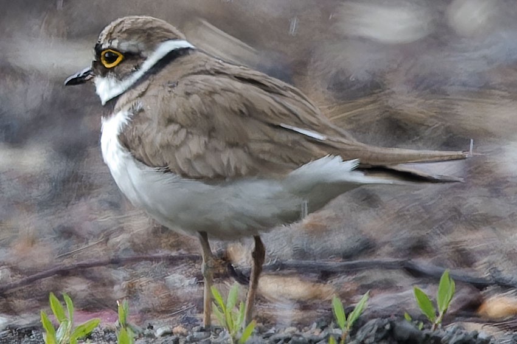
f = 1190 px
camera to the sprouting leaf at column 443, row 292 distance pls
About 437 mm.
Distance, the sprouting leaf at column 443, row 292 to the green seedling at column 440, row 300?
Just about 3 mm.
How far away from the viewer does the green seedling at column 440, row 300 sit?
I'd estimate 438 mm.
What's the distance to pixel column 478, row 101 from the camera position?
Depth: 502 mm.
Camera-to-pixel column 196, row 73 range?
Pixel column 196, row 73 sits about 458 mm away.
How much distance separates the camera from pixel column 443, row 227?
Estimated at 491 mm.
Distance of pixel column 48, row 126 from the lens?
The depth is 516 mm.
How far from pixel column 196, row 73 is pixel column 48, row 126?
approx 90 mm
